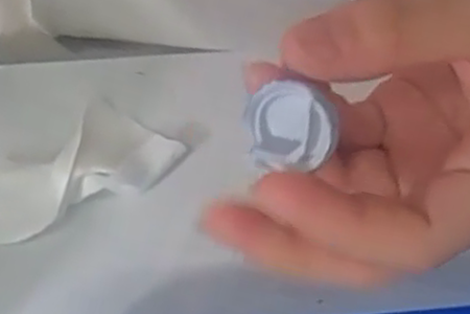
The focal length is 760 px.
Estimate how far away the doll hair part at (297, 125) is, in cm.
18.1
